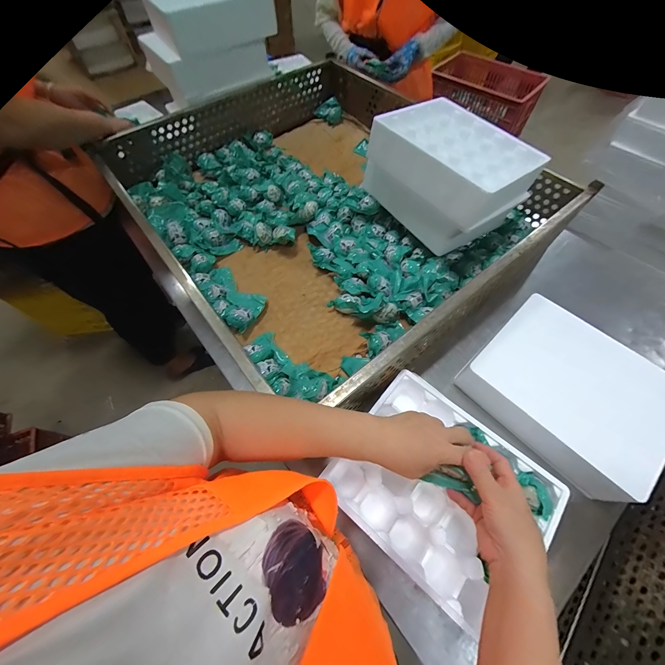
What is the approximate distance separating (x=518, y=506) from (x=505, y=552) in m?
0.049

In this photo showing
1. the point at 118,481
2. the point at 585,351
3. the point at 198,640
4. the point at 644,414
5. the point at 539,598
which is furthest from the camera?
the point at 585,351

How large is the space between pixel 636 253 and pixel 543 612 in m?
1.545

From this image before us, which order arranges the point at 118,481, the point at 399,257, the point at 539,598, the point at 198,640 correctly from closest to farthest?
the point at 198,640 → the point at 118,481 → the point at 539,598 → the point at 399,257

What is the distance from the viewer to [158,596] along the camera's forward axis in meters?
0.166

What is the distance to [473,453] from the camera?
1.057 ft

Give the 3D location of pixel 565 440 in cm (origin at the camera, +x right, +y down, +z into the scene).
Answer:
(37.1, 17.2, 46.0)

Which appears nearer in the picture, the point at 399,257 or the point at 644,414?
the point at 644,414

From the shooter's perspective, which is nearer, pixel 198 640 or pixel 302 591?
pixel 198 640

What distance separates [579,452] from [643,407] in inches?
5.28

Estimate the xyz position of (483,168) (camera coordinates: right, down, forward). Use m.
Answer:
(0.282, -0.306, 0.542)

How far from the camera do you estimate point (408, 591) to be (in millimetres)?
430

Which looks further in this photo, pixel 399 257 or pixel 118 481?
pixel 399 257

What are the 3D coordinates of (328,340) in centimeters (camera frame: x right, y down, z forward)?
(-0.9, 1.6, 61.4)

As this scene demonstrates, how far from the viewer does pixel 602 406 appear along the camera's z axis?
1.574 ft

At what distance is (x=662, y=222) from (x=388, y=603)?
1.575 metres

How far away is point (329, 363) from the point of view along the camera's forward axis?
1.948 feet

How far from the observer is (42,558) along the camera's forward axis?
5.90 inches

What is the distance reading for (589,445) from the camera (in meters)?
0.454

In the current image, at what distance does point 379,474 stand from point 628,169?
1.472 meters

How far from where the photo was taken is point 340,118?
100.8 centimetres

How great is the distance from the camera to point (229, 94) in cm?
79.9

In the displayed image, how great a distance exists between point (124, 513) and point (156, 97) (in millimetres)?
1334
